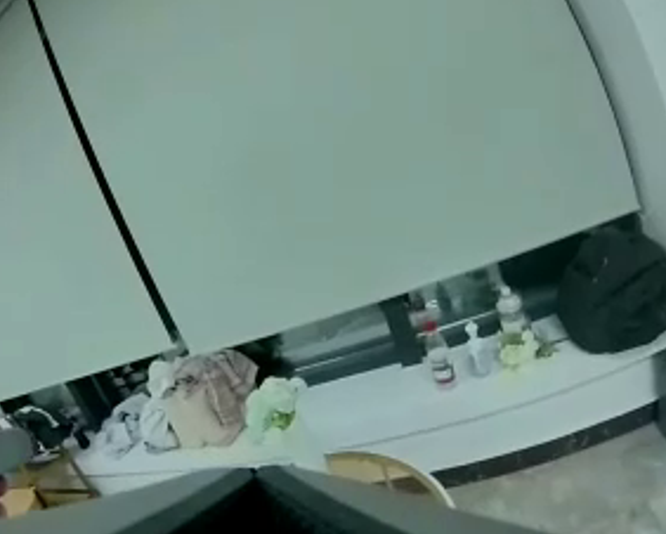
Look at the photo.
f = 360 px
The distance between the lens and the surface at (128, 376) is 177.4 centimeters.
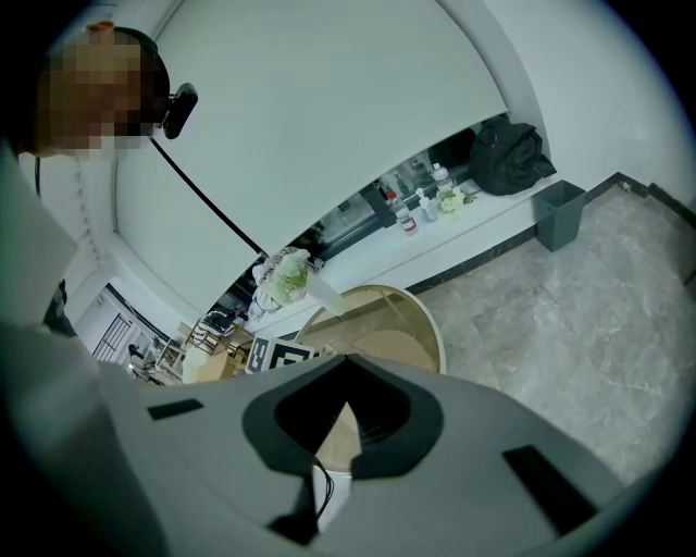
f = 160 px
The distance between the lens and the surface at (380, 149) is 66.2 centimeters.
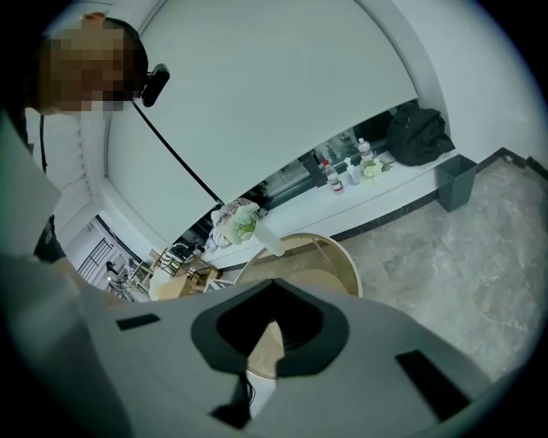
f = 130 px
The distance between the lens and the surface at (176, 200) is 122.6 centimeters.
